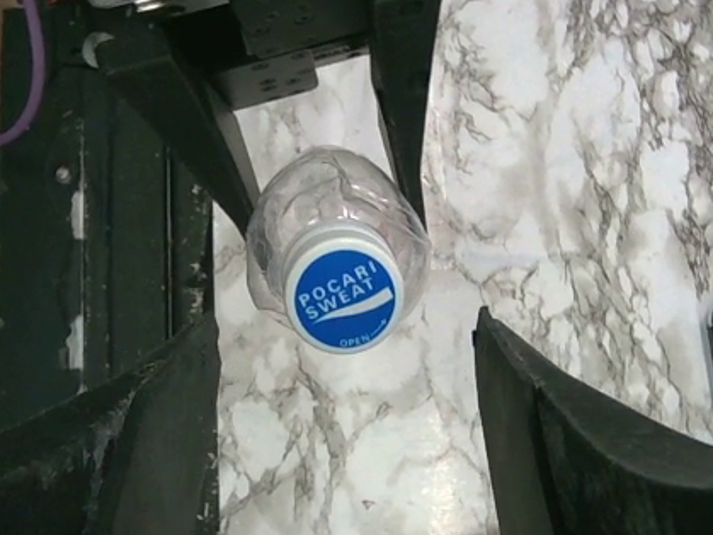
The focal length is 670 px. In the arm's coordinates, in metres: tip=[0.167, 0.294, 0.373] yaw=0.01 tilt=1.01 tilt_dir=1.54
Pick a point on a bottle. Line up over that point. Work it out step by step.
Bottle: pixel (337, 241)
Where the gripper would land: (344, 334)
Error right in the picture ≈ -0.002 m
Error up in the picture ≈ 0.022 m
Picture right, in the arm's axes = (cos(yaw), sin(yaw)) = (cos(0.01), sin(0.01)) = (1.000, 0.010)
Picture up, in the arm's axes = (-sin(yaw), cos(yaw)) = (-0.010, 1.000)
Move = error right * picture right + error up * picture up = -0.002 * (1.000, 0.010) + 0.022 * (-0.010, 1.000) = (-0.002, 0.022) m
Target = tip + move = (0.167, 0.294) + (-0.002, 0.022) = (0.165, 0.316) m
Length of the move = sqrt((-0.002)^2 + 0.022^2) = 0.022 m
Lined up before moving (within 0.02 m)? 0.022 >= 0.02, so no
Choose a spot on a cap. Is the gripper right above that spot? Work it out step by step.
Cap: pixel (341, 280)
Where the gripper would land: (344, 334)
Error right in the picture ≈ -0.001 m
Error up in the picture ≈ 0.013 m
Picture right, in the arm's axes = (cos(yaw), sin(yaw)) = (cos(0.01), sin(0.01)) = (1.000, 0.010)
Picture up, in the arm's axes = (-sin(yaw), cos(yaw)) = (-0.010, 1.000)
Move = error right * picture right + error up * picture up = -0.001 * (1.000, 0.010) + 0.013 * (-0.010, 1.000) = (-0.001, 0.013) m
Target = tip + move = (0.167, 0.294) + (-0.001, 0.013) = (0.166, 0.307) m
Length of the move = sqrt((-0.001)^2 + 0.013^2) = 0.013 m
Lined up (within 0.02 m)? 0.013 < 0.02, so yes
